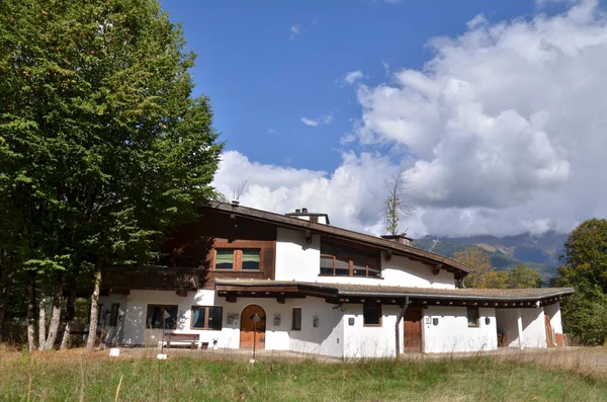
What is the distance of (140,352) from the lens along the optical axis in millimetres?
16875

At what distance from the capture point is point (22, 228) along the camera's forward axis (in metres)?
17.2

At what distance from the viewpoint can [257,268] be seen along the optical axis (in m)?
21.8

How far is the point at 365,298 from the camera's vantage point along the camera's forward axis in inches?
717

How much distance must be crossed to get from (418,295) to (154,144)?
501 inches

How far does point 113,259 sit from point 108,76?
7.64 meters

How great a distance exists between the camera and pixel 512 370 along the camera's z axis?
440 inches

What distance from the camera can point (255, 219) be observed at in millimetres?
22031

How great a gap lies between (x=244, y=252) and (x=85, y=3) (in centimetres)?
1285

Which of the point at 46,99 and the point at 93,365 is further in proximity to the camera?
the point at 46,99

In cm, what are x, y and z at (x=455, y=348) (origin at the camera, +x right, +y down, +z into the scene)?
(728, 707, 2045)

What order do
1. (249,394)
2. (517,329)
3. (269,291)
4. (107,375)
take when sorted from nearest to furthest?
(249,394)
(107,375)
(269,291)
(517,329)

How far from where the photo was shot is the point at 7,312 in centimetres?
2622

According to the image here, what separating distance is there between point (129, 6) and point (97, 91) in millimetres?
4273

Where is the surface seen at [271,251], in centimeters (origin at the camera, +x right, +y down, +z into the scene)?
(-163, 259, 2189)

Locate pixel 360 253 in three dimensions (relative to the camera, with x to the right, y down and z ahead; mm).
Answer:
(3023, 2782, 22609)

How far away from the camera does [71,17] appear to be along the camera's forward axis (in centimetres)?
1532

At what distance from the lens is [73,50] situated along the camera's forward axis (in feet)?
50.5

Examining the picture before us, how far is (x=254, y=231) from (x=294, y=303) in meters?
4.21

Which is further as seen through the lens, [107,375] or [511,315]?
[511,315]

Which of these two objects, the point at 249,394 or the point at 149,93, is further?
the point at 149,93

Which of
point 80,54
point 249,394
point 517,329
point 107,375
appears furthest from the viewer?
point 517,329

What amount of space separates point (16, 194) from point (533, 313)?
2602cm
